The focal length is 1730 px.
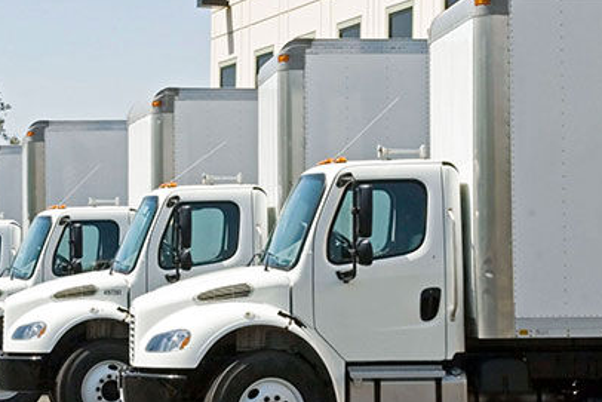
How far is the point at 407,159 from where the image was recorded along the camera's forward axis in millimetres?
14250

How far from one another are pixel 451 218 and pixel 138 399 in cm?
284

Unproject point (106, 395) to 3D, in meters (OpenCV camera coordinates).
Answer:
(-1.89, 1.88, 16.75)

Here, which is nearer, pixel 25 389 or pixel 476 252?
pixel 476 252

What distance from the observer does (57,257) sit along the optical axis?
20.1m

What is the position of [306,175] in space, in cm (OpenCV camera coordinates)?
(4, -21, 1414)

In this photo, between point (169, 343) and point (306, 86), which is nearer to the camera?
point (169, 343)

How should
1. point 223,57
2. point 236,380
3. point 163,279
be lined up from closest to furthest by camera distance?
point 236,380 → point 163,279 → point 223,57

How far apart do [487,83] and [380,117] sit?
4.08 metres

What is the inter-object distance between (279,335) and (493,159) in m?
2.15

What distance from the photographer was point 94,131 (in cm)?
2415

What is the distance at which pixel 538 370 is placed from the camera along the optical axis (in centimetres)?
1370

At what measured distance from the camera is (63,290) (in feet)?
58.3

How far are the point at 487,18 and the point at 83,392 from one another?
5874 millimetres

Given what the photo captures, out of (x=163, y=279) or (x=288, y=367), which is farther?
(x=163, y=279)

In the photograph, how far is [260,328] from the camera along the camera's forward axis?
13461 millimetres

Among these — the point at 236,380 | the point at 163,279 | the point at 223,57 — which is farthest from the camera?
the point at 223,57

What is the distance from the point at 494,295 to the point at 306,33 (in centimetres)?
2220

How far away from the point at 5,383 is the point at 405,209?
5729 mm

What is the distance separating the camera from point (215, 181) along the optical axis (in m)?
19.5

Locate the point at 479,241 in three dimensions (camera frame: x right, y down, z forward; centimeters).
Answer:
(138, 31, 1338)

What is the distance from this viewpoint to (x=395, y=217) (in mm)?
13667

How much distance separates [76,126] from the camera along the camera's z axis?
24.2 metres
